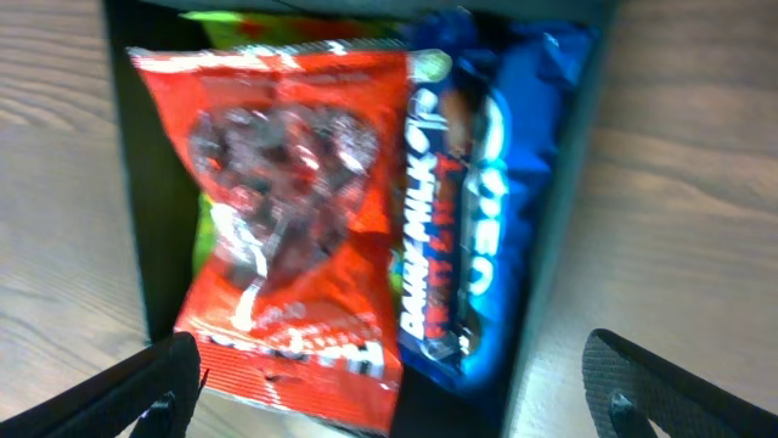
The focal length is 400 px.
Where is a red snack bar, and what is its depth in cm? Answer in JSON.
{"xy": [282, 116], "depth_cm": 15.1}
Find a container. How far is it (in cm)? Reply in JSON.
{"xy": [147, 26], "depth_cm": 18.0}
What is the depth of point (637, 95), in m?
0.166
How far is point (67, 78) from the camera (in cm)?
30.2
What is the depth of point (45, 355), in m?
0.459
